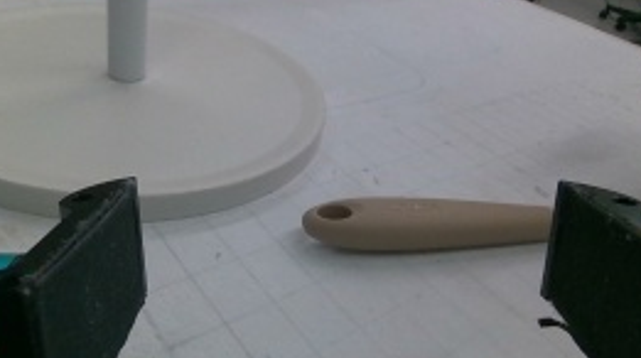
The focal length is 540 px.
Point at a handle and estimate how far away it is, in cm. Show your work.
Location: (354, 224)
Edge pixels: (427, 199), (427, 248)
Size in pixels = 248 - 199 = 49 px
Physical size ≈ 2.0 cm
Distance = focal length × physical size / size in pixels = 540 × 2.0 / 49 = 22.0 cm
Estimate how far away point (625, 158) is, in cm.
33.0
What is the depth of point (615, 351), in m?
0.08
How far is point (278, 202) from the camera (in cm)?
23.2
